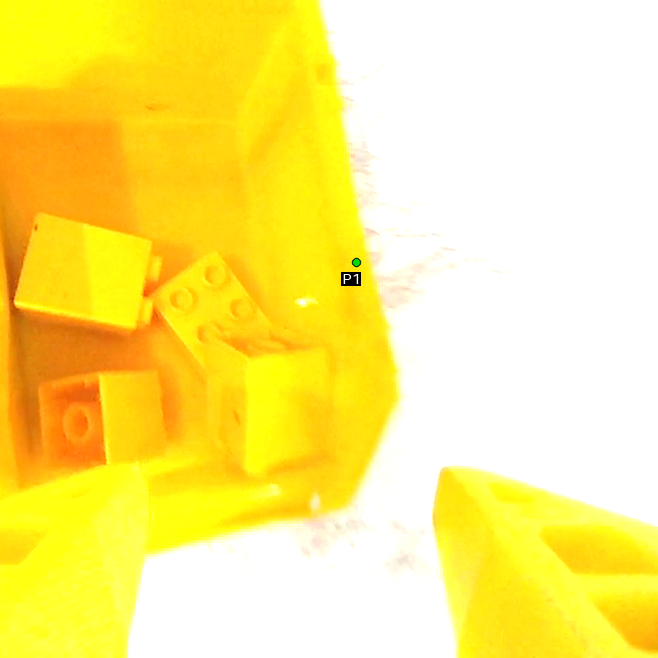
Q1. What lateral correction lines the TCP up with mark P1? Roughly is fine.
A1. right: 2 cm

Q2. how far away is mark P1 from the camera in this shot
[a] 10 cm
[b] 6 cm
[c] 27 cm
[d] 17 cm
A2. d

